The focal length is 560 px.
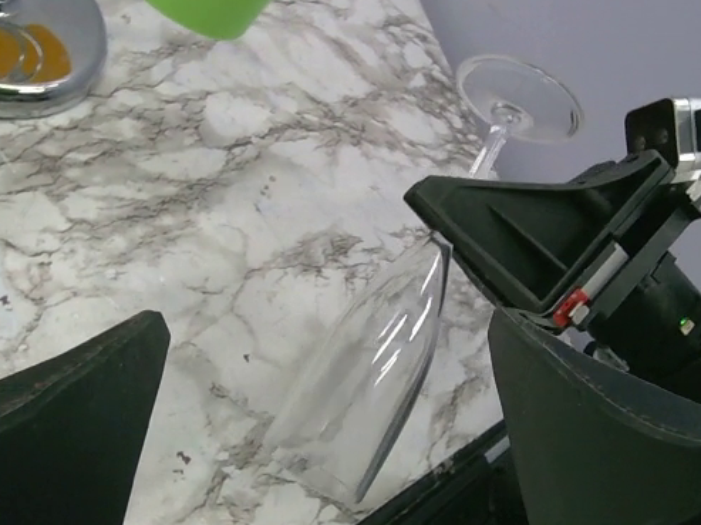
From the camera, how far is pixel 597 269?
256 mm

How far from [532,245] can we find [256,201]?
0.25 meters

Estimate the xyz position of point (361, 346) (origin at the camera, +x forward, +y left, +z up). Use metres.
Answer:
(0.251, -0.005, -0.038)

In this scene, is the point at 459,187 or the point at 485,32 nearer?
the point at 459,187

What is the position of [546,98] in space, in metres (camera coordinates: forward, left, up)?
(0.277, -0.098, 0.082)

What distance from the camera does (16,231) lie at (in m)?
0.32

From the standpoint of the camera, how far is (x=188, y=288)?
382 millimetres

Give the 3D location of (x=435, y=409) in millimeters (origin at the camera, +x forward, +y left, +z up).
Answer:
(498, -76, -130)

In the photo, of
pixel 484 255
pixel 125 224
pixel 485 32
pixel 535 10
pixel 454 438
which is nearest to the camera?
pixel 484 255

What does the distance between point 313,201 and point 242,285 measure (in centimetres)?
11.7

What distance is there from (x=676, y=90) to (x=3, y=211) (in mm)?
655

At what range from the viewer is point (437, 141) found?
663 millimetres

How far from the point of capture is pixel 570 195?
0.27m

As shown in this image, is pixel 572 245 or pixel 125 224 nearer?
pixel 572 245

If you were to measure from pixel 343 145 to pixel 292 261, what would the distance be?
0.15m

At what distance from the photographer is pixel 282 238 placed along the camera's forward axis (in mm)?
453

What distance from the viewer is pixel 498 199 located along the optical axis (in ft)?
0.88

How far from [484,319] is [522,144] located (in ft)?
0.89

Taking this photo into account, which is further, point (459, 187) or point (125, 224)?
point (125, 224)

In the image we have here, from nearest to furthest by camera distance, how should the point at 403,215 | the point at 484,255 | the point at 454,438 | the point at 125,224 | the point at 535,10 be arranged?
the point at 484,255
the point at 125,224
the point at 454,438
the point at 403,215
the point at 535,10

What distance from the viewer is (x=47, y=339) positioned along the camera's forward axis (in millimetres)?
314

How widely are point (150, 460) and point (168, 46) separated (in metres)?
0.32

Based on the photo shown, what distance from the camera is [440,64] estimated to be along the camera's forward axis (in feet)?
2.42
